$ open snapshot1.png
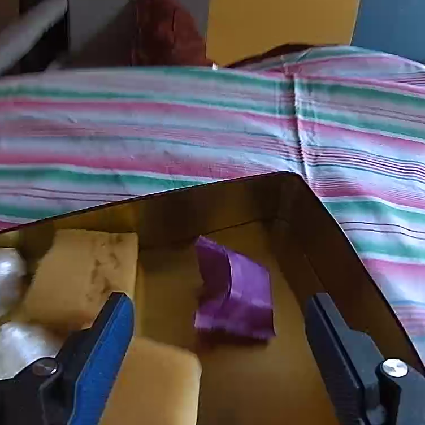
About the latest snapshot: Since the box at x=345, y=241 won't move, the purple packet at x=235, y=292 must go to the right in the image to meet it.
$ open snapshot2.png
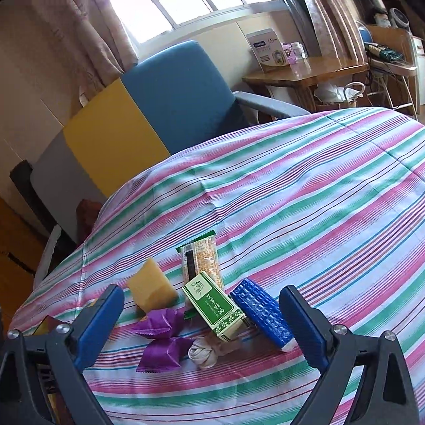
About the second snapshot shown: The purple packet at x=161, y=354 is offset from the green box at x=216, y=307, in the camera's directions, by 5.4 centimetres left, 5.8 centimetres down and 0.2 centimetres forward.
